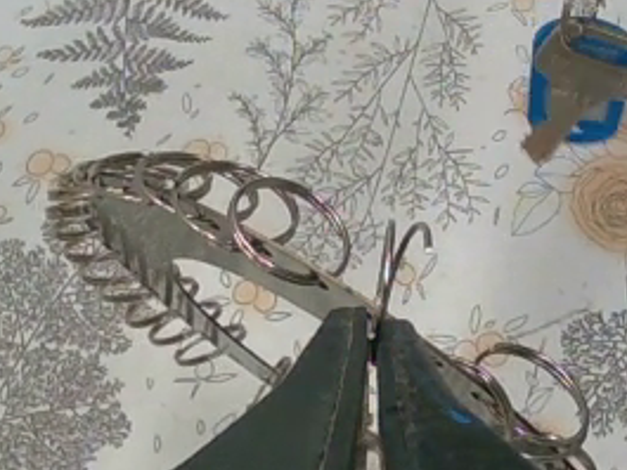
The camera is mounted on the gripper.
[request] How far off is the spot at <114, 100> from whoever took this picture?
[reply] 37.3 centimeters
[request] What's the distance between the spot at <521, 310> and the spot at <401, 206>?
[reply] 6.0 centimeters
[request] Q: distance between the spot at <606, 147> and the spot at <412, 270>?
[reply] 9.4 centimeters
[request] The spot at <270, 310> further away than the spot at <434, 442>? Reply YES or NO.
[reply] YES
[request] What's the distance to the spot at <412, 270> from the camera position?
[reply] 34.3 centimeters
[request] What depth would a depth sensor at the camera report for the spot at <401, 206>?
[reply] 35.2 centimeters
